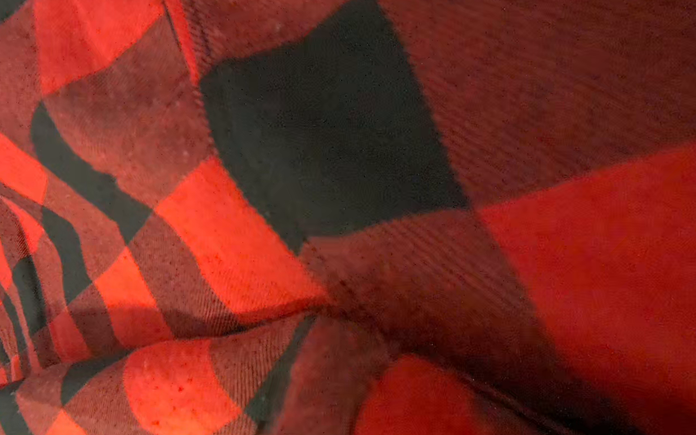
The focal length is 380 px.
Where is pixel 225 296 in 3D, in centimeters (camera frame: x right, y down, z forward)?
(-3.5, 2.1, 10.2)

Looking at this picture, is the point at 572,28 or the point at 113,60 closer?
the point at 572,28

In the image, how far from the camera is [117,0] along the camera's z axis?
3.33 inches

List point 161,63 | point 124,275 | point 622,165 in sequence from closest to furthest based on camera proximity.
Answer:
point 622,165
point 161,63
point 124,275

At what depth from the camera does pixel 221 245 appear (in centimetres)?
9.0

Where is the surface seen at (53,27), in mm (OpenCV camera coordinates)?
(-79, -48, 90)

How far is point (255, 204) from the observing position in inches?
2.95

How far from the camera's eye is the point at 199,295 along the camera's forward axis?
4.27 inches

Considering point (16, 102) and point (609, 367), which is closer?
point (609, 367)

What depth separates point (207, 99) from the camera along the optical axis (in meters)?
0.071

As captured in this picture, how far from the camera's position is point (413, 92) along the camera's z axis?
2.50 inches

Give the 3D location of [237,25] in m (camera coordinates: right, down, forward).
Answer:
(-0.022, -0.036, 0.074)

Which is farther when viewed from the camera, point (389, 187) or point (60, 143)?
point (60, 143)

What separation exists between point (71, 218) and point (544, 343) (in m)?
0.160

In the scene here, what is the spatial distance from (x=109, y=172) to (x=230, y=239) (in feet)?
0.128

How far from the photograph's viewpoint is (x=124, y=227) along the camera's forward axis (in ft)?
0.383

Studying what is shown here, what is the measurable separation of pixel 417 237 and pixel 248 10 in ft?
0.172

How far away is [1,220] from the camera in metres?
0.196

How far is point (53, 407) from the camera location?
135 millimetres

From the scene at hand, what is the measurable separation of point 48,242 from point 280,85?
17.2 centimetres

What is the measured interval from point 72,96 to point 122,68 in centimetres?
1.5

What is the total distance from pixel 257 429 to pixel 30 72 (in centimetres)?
10.5

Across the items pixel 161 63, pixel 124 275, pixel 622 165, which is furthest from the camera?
pixel 124 275
